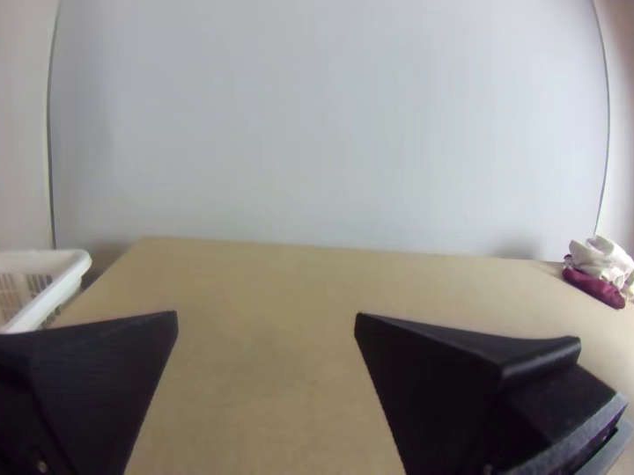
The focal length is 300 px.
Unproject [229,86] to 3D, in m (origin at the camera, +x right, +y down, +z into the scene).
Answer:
(-0.171, -0.317, 0.559)

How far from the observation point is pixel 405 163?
66.4 cm

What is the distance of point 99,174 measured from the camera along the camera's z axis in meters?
0.579

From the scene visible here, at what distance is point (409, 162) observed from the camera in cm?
66.4

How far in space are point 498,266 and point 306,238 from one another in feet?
1.418

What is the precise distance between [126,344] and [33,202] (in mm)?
902

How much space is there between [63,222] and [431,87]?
3.244 feet

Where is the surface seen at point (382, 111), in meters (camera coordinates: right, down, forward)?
(0.151, -0.274, 0.617)

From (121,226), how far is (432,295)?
68.5cm

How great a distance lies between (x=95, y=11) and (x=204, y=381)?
83.5 centimetres

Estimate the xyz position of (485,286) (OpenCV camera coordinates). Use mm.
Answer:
(290, 79, 455)

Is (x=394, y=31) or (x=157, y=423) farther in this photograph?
(x=394, y=31)

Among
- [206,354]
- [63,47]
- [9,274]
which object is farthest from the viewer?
[63,47]

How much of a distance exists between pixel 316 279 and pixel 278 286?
0.188 feet

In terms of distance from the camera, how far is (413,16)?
54.3 centimetres

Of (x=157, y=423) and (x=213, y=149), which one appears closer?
(x=157, y=423)

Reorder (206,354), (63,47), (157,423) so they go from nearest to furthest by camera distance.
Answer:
1. (157,423)
2. (206,354)
3. (63,47)

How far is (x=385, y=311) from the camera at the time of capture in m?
0.353

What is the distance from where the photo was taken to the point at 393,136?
639mm

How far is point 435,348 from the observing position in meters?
0.066

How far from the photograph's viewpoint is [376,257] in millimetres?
513

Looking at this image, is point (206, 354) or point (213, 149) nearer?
point (206, 354)

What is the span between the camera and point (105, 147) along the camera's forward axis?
0.560m
